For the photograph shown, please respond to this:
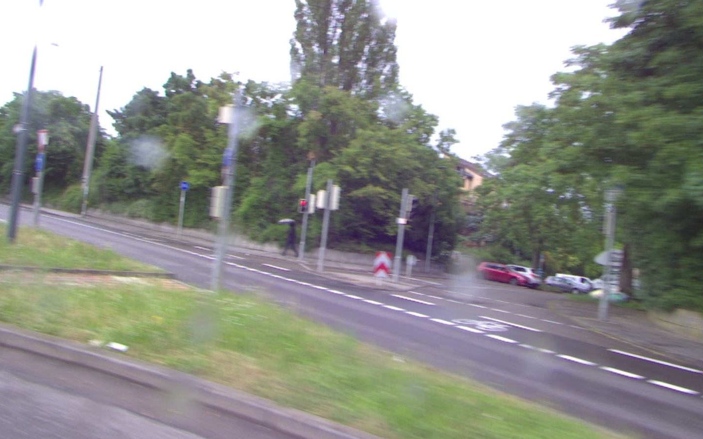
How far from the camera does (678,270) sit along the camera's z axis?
39.4 feet

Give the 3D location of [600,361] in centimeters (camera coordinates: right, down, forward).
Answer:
(414, 227, 782)

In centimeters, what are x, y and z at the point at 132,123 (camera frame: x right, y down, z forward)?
(-1449, -610, 3335)

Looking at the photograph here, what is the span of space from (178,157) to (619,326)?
2267cm

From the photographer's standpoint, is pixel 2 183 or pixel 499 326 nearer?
pixel 499 326

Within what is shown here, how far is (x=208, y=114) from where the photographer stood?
27.2 m

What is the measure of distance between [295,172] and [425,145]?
29.4ft

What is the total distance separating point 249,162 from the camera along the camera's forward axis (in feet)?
101

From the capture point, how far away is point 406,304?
11.9 meters

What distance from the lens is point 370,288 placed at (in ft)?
48.1

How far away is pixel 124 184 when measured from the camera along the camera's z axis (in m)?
34.8

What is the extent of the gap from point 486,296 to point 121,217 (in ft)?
95.5

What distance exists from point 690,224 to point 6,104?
215 feet

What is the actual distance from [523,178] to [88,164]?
126 ft

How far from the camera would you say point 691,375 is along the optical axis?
25.2 feet

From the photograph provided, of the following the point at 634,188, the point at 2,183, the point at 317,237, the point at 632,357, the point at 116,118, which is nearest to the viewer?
the point at 632,357

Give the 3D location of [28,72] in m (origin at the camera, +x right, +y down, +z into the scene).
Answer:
(-7.53, -3.30, 11.95)

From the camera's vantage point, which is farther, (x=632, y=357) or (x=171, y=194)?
(x=171, y=194)

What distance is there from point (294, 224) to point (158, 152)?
39.5ft

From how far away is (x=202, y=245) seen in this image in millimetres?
24845

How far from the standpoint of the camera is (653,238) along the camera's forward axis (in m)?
12.4

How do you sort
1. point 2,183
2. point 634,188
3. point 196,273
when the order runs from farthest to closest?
point 2,183
point 196,273
point 634,188
